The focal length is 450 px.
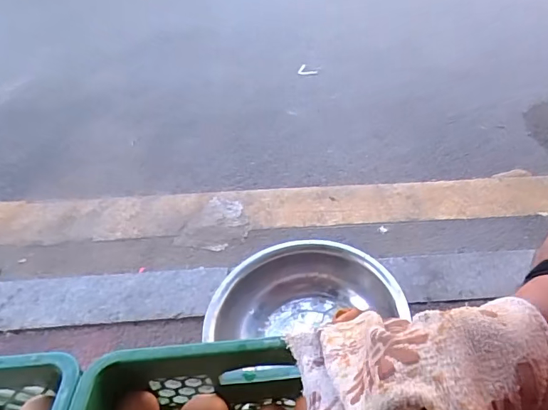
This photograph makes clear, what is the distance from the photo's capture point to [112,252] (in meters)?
1.099

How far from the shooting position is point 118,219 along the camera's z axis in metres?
1.162

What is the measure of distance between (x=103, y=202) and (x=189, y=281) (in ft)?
1.361

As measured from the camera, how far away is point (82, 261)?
1.095 m

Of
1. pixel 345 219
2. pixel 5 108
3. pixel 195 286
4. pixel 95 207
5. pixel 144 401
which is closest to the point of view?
pixel 144 401

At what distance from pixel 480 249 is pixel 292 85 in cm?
90.6

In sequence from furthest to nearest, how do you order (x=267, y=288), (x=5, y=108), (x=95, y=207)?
(x=5, y=108)
(x=95, y=207)
(x=267, y=288)

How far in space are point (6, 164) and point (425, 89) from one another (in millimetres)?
1252

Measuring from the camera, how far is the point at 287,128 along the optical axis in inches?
53.69

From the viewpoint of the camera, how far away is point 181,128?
1.383m

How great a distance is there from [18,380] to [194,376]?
0.166 m

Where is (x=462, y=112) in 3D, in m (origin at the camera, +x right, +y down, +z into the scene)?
(0.604, -0.296, 1.338)

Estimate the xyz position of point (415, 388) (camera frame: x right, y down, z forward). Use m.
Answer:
(0.072, 0.093, 0.220)

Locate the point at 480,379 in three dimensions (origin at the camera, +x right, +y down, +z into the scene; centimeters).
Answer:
(10.9, 9.3, 22.6)

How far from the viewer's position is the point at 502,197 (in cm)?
106.6

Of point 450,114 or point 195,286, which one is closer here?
point 195,286

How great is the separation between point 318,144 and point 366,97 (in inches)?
12.54

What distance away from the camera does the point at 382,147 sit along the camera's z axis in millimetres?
1254

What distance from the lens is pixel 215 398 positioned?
1.609 ft

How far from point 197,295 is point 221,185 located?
37.2 centimetres

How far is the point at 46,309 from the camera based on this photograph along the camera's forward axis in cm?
94.2

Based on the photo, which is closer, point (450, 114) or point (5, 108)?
point (450, 114)
